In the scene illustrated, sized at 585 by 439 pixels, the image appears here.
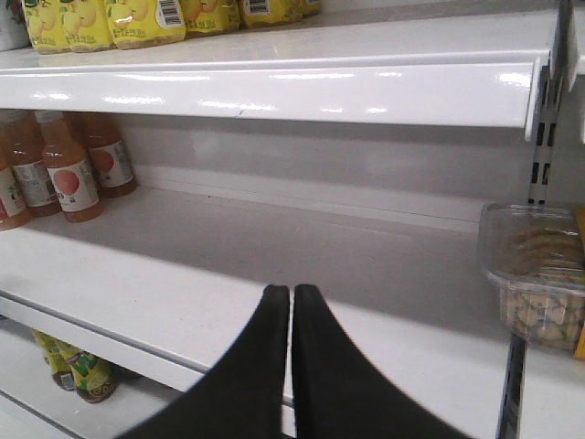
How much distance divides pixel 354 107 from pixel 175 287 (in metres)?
0.430

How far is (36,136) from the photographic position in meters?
0.789

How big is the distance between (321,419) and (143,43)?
0.428 meters

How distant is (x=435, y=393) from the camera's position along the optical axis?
0.398m

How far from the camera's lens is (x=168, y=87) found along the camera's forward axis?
1.007ft

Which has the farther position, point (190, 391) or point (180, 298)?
point (180, 298)

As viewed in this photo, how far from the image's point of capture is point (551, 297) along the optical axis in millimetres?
386

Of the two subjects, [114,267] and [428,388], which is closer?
[428,388]

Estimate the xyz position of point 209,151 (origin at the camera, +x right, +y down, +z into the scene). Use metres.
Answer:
(-0.143, -0.095, 0.789)

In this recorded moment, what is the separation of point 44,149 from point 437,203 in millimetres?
628

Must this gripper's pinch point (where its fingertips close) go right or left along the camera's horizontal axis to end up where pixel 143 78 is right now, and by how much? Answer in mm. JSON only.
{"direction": "left", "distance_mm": 103}

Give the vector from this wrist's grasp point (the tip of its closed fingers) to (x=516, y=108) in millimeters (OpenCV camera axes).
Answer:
(101, -74, 83)

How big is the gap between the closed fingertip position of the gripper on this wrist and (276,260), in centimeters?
50.3

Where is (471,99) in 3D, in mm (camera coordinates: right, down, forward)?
(84, -50, 213)

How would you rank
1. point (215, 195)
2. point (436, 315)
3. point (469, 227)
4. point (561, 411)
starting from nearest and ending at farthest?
point (561, 411) → point (436, 315) → point (469, 227) → point (215, 195)

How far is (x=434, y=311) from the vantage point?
49.1 cm

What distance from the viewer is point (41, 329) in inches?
22.58

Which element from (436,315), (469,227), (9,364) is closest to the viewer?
(436,315)

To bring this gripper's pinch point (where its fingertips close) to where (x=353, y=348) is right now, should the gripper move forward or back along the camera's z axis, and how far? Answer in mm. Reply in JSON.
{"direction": "back", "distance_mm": 34}

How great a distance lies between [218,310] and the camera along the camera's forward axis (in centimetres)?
53.9

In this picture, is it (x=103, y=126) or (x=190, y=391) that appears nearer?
(x=190, y=391)

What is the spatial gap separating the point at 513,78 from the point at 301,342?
0.170 m

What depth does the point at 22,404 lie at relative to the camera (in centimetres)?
84.8

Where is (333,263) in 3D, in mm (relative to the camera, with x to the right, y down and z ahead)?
(55, 77, 595)

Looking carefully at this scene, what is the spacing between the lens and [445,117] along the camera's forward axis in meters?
0.220

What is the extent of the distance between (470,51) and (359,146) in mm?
427

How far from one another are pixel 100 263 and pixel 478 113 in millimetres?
610
